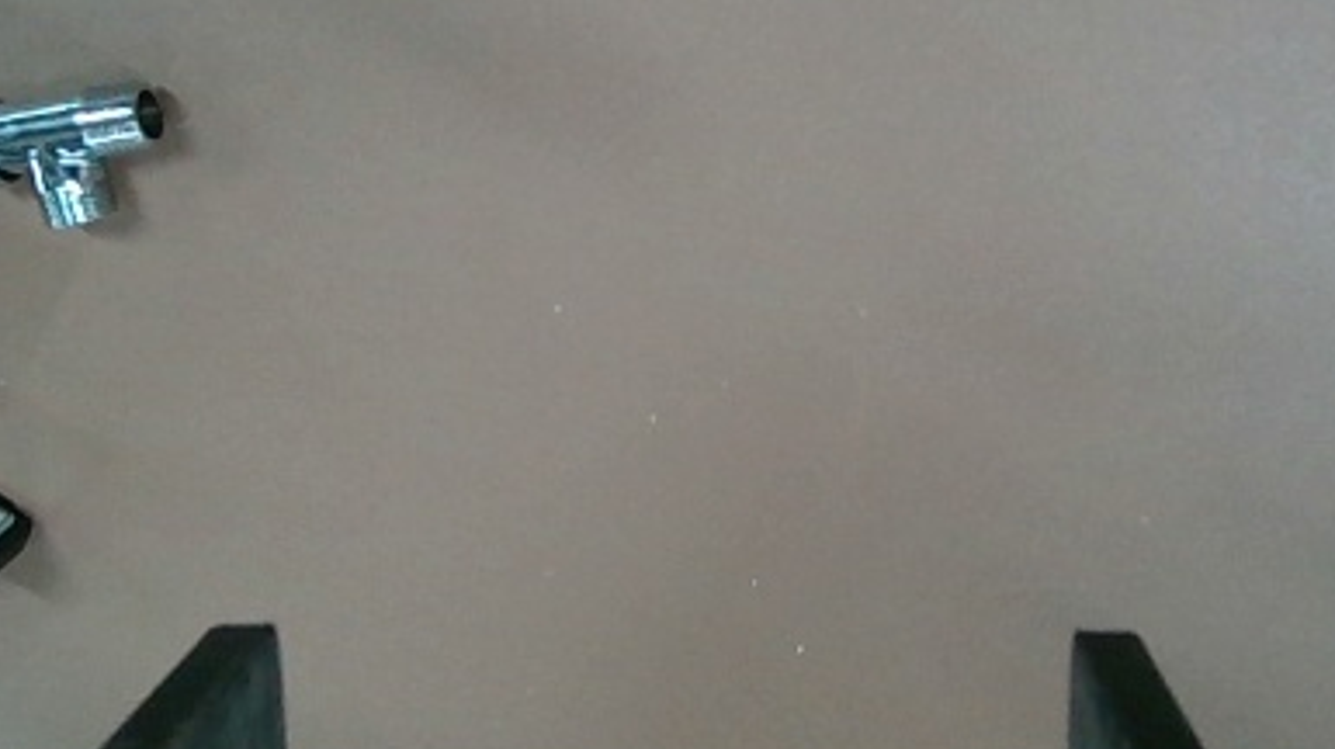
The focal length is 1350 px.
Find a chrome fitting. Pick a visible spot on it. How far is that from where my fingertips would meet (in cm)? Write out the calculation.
Where the fingertips would meet: at (675, 706), depth ≈ 16.4 cm
Chrome fitting: at (60, 140), depth ≈ 37.1 cm
Ahead = object depth − fingertip depth = 37.1 − 16.4 = 20.7 cm
Right of the fingertips ≈ -18.4 cm
Down from the fingertips ≈ -7.8 cm
Straight-line distance = √(ahead² + right² + down²) = √(20.7² + (-18.4)² + (-7.8)²) = 28.8 cm
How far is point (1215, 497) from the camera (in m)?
0.386
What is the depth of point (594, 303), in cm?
38.8
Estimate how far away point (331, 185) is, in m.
0.387
